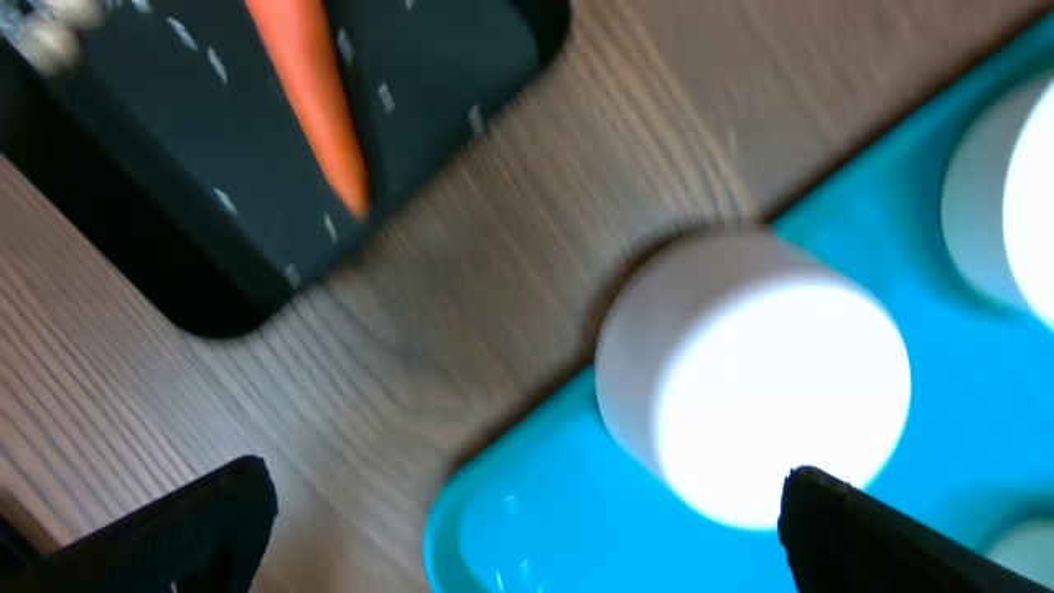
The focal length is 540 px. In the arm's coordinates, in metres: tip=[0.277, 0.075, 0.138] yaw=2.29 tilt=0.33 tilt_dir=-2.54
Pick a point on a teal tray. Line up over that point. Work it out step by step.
Teal tray: at (554, 521)
Where the gripper would land: (513, 330)
Gap right in the image ≈ 0.020 m
Gap up in the image ≈ -0.091 m
Image right, in the arm's axes = (cos(yaw), sin(yaw)) = (cos(2.29), sin(2.29)) = (-0.659, 0.752)
Image up, in the arm's axes = (-sin(yaw), cos(yaw)) = (-0.752, -0.659)
Move = gap right × image right + gap up × image up = 0.020 × (-0.659, 0.752) + (-0.091) × (-0.752, -0.659) = (0.055, 0.075) m
Goal = tip + move = (0.277, 0.075) + (0.055, 0.075) = (0.332, 0.150) m
Length of the move = √(0.055² + 0.075²) = 0.093 m
Lined up already (within 0.02 m)? 0.093 ≥ 0.02, so no
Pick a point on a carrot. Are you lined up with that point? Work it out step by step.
Carrot: at (302, 73)
Where the gripper would land: (513, 330)
Gap right in the image ≈ -0.080 m
Gap up in the image ≈ 0.102 m
Image right, in the arm's axes = (cos(yaw), sin(yaw)) = (cos(2.29), sin(2.29)) = (-0.659, 0.752)
Image up, in the arm's axes = (-sin(yaw), cos(yaw)) = (-0.752, -0.659)
Move = gap right × image right + gap up × image up = -0.080 × (-0.659, 0.752) + 0.102 × (-0.752, -0.659) = (-0.024, -0.127) m
Goal = tip + move = (0.277, 0.075) + (-0.024, -0.127) = (0.253, -0.052) m
Length of the move = √((-0.024)² + (-0.127)²) = 0.129 m
Lined up (within 0.02 m)? 0.129 ≥ 0.02, so no
